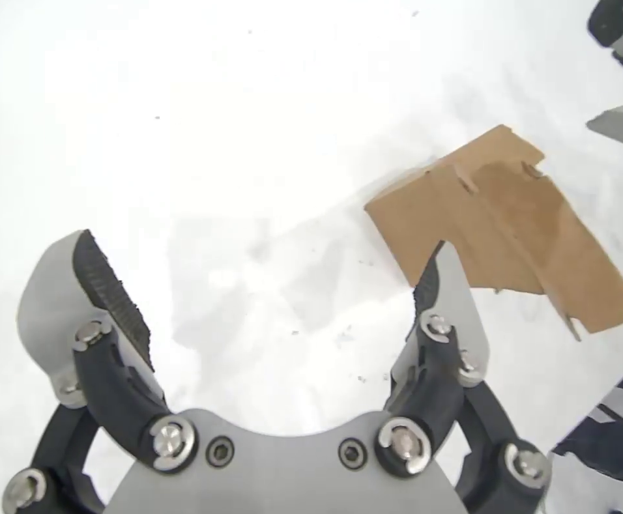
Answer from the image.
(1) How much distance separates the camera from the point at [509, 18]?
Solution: 347 mm
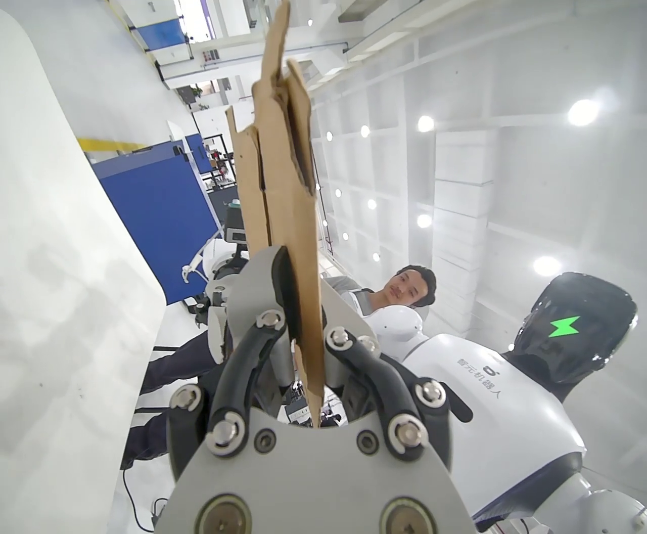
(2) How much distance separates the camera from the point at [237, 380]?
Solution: 67 mm
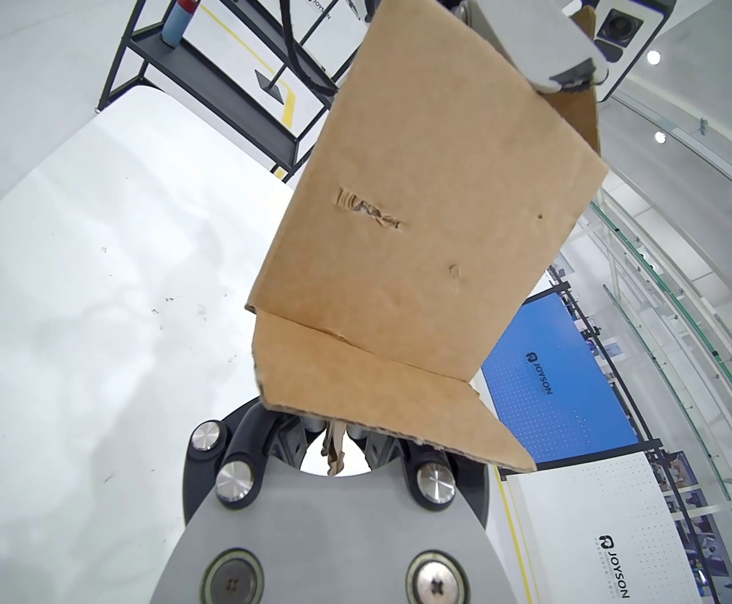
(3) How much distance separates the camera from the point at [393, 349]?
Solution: 91 mm
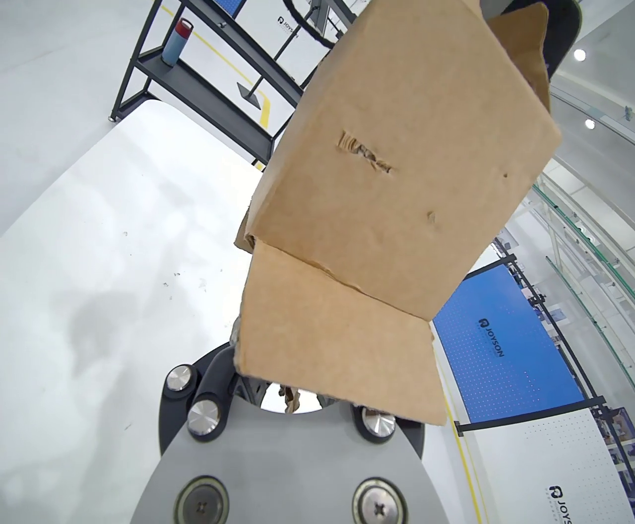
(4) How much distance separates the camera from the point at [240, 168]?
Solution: 520 mm
